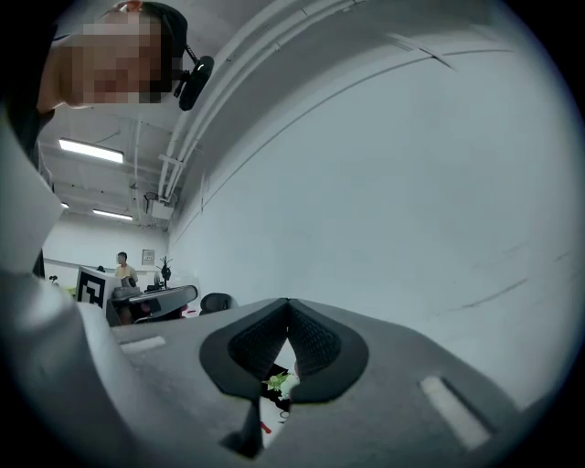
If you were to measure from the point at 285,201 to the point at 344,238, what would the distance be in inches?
13.86

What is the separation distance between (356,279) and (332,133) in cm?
66.1

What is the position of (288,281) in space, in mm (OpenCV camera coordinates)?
(-4, 232, 617)

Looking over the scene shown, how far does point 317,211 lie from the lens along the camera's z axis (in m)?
0.578

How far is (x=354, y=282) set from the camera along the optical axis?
445 millimetres

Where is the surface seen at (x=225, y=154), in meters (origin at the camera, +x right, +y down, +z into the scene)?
(-0.710, -0.858, 1.338)

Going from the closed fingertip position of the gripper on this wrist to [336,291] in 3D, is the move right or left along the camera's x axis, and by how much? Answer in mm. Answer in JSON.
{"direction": "right", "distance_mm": 185}

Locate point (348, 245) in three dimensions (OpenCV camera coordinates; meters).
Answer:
(0.218, 0.052, 0.480)

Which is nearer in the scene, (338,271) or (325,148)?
(338,271)

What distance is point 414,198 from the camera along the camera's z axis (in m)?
0.357

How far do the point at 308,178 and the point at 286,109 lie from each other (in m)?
0.686

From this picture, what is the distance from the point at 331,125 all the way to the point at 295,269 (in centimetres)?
73.0

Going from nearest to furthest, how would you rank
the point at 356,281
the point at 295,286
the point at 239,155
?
1. the point at 356,281
2. the point at 295,286
3. the point at 239,155

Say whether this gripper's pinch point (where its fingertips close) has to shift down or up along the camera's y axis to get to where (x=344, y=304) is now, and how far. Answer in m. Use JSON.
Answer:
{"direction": "down", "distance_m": 0.217}

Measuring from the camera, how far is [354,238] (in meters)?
0.471

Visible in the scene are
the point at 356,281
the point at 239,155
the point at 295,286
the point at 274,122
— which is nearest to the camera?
the point at 356,281

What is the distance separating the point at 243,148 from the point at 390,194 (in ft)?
3.893

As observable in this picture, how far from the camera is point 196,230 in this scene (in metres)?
1.582

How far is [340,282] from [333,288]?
36mm

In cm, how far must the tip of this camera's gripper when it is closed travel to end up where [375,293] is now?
44.1

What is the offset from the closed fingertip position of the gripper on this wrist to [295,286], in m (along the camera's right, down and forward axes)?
(0.036, 0.194, 0.482)

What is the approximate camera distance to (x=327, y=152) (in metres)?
0.583

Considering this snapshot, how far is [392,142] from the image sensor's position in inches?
16.05

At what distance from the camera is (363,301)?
413 mm

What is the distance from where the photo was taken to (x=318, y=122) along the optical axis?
2.083 ft

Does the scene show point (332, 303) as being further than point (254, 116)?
No
